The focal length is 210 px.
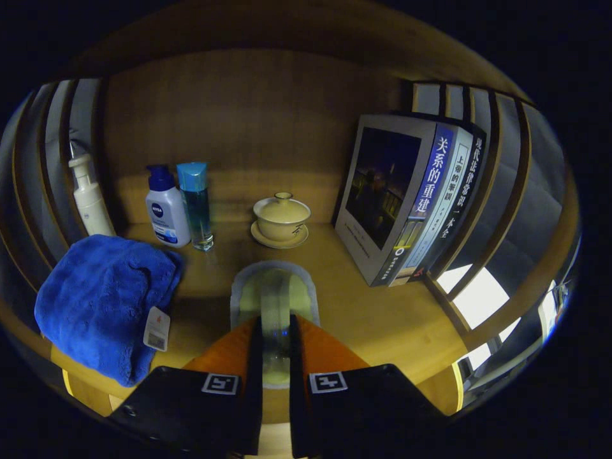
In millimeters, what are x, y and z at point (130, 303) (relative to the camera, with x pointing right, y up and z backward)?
(-138, -67, -112)

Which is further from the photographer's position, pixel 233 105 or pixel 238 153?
pixel 238 153

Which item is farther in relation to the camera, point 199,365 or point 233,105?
point 233,105

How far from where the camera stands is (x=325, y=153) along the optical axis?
1.068ft

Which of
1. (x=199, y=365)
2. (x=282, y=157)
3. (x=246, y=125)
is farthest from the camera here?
(x=282, y=157)

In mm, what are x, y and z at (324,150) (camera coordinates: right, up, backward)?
(34, 148, -322)

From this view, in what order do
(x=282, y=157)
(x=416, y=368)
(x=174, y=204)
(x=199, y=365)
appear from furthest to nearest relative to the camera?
(x=282, y=157), (x=174, y=204), (x=416, y=368), (x=199, y=365)

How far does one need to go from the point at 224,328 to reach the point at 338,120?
36.5 cm

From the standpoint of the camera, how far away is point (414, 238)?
0.733 ft

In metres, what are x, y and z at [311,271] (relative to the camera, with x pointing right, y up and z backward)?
(0.008, -0.067, -0.284)

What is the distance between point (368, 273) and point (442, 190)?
0.528ft

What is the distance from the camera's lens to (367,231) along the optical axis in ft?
0.944

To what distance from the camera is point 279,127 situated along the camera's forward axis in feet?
0.919

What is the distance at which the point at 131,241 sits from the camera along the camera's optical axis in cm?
18.2

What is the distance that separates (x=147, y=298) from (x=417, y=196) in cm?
28.3

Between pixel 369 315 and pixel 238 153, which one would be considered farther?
pixel 238 153

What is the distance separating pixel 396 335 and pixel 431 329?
2.38 inches

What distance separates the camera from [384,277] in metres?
0.264

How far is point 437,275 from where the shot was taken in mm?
268

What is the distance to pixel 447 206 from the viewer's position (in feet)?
0.667

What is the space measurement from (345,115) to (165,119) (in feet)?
0.922

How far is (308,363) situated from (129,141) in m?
0.391

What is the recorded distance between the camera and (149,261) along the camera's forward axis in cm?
15.0
